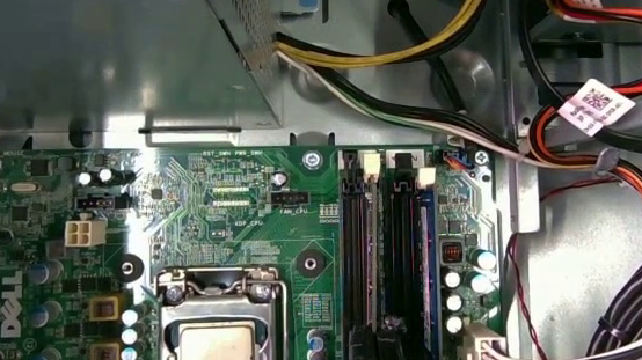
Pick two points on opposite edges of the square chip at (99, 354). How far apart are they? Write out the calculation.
Real size ≈ 1.2 cm
Edges: (89, 354), (119, 354)
Apparent size = 119 - 89 = 30 px
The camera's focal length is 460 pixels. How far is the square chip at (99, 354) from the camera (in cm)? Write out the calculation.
Depth = focal length × real size / apparent size = 460 × 1.2 / 30 = 18.4 cm
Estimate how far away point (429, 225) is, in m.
0.178
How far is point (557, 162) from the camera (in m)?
0.181
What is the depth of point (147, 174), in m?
0.192
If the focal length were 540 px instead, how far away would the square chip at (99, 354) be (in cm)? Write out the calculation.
Depth = focal length × real size / apparent size = 540 × 1.2 / 30 = 21.6 cm
